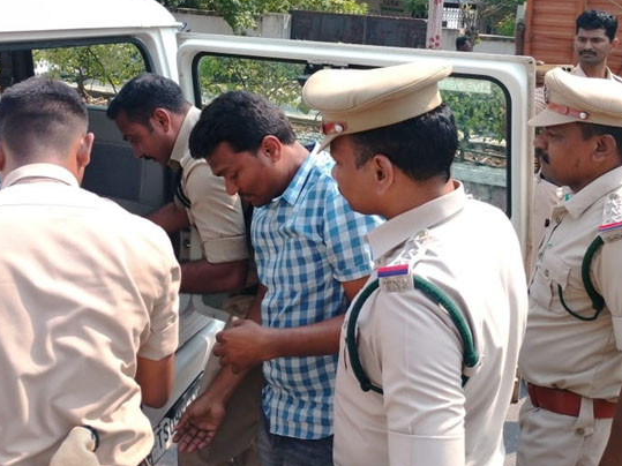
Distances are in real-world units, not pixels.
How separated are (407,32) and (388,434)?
9.97 metres

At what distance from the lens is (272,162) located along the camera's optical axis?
6.64ft

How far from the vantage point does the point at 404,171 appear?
4.65ft

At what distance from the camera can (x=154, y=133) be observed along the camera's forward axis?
243 cm

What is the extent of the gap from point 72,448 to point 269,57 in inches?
59.5

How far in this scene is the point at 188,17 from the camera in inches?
551

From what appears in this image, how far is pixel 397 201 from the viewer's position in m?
1.44

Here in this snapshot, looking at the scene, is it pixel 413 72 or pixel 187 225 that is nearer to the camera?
pixel 413 72

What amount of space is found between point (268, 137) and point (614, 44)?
346 centimetres

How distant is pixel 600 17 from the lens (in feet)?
15.1

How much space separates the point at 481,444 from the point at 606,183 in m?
0.85

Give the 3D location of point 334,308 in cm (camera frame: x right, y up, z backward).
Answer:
(6, -19, -200)

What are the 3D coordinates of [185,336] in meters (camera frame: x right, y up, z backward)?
(-0.45, -0.37, -2.81)

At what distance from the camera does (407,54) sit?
2.37m

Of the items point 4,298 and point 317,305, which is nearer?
point 4,298

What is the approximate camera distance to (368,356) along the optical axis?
138 cm

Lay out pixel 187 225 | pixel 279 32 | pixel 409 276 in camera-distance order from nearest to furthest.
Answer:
1. pixel 409 276
2. pixel 187 225
3. pixel 279 32

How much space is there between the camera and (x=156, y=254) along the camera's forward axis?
160 centimetres

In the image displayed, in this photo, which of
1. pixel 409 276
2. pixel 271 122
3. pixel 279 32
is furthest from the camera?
pixel 279 32

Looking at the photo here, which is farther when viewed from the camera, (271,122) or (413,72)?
(271,122)

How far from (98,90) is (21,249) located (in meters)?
2.98

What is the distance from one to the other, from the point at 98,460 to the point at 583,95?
1.41m

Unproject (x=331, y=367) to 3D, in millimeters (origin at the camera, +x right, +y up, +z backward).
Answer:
(53, -346, -2025)
